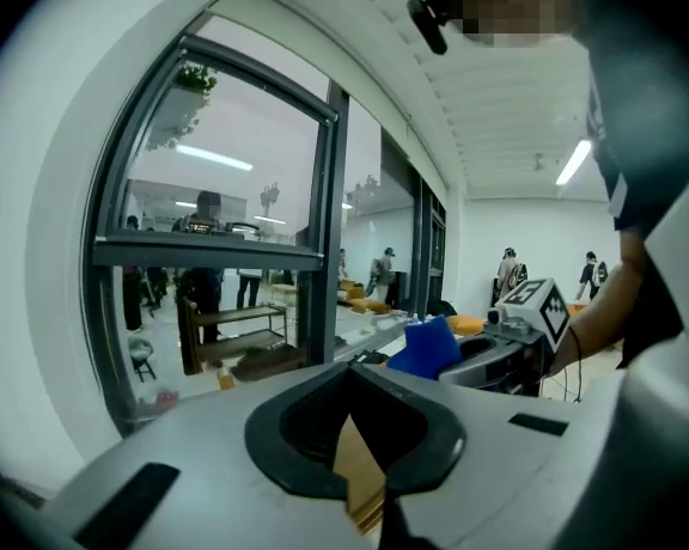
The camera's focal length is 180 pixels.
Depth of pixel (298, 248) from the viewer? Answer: 782 mm.
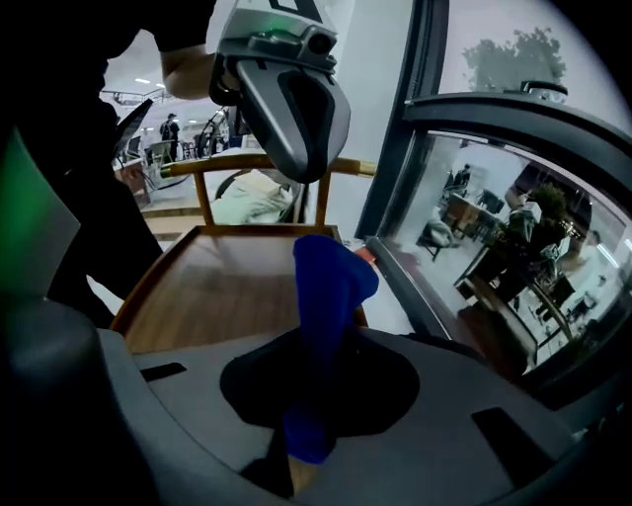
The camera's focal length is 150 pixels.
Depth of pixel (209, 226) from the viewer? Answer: 257 mm.
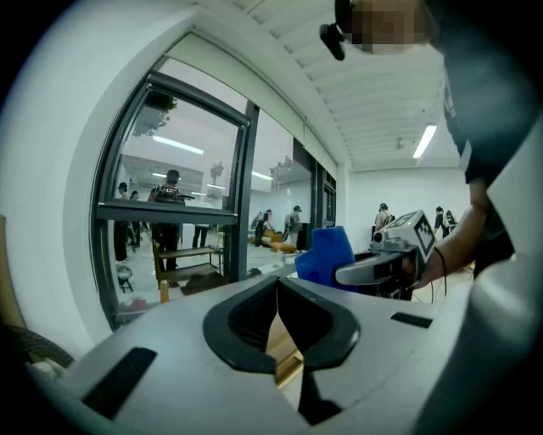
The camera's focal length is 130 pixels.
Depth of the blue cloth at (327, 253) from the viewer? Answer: 164 mm.
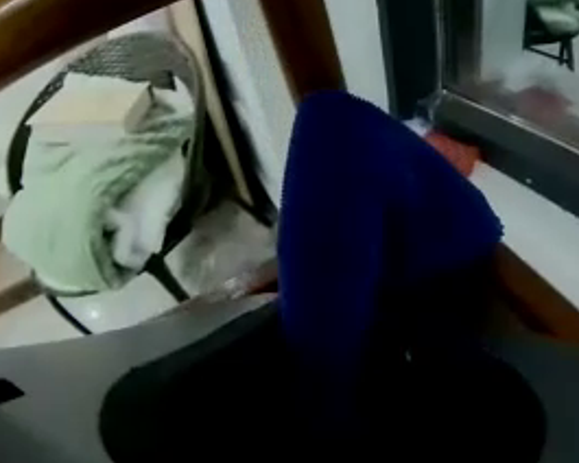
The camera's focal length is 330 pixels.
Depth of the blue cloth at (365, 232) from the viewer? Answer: 90 mm.
